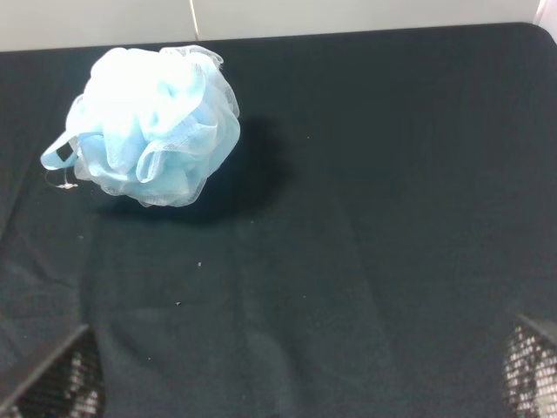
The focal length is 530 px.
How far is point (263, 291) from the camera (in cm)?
41.3
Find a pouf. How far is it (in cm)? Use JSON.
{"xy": [152, 124], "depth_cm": 41.0}
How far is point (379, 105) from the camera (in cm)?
54.7
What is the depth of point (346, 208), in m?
0.46
